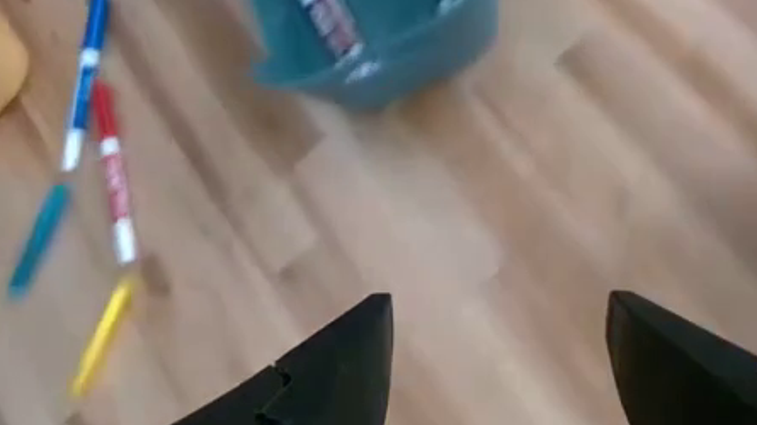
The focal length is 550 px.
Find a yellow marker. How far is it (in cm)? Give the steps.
Location: (121, 296)
Opposite edges: (75, 394), (130, 279)
Size in the image = √((130 − 75)² + (394 − 279)²) = 127 px
True size ≈ 8.4 cm
Distance from the camera = focal length × true size / size in the image = 550 × 8.4 / 127 = 36.4 cm
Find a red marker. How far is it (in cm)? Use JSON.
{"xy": [101, 92], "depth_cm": 40.4}
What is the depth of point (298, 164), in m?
0.357
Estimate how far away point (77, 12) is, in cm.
42.4
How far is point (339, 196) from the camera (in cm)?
34.6
